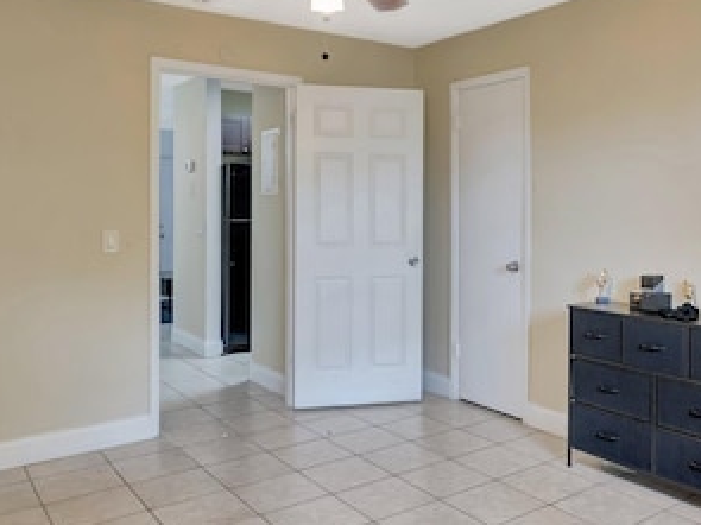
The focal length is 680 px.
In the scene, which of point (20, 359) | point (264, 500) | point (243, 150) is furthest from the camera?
point (243, 150)

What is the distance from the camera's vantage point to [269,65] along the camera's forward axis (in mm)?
4363

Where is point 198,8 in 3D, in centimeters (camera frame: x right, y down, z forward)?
(-85, -149, 407)

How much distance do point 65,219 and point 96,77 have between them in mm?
778

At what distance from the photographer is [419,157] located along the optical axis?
455 centimetres

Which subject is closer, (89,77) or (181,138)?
(89,77)

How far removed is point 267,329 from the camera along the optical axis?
5.12m

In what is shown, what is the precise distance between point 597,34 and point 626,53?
229 mm

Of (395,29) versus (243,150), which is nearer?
(395,29)

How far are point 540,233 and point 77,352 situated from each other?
8.59 feet

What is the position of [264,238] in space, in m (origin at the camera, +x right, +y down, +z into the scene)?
(-0.58, -0.19, 5.10)

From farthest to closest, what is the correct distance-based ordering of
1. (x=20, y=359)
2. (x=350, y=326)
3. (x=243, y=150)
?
(x=243, y=150)
(x=350, y=326)
(x=20, y=359)

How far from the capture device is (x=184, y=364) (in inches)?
234

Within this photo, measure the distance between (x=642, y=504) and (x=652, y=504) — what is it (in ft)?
0.14

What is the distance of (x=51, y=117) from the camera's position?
3762mm

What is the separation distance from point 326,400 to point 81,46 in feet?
8.21

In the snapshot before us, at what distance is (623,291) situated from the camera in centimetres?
340

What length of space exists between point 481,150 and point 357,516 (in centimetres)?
238

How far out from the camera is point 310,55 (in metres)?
4.49

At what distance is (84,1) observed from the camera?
12.4 ft

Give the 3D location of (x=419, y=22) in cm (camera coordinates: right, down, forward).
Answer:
(45, -150, 416)

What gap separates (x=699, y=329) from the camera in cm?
273

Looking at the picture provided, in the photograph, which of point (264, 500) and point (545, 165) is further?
point (545, 165)
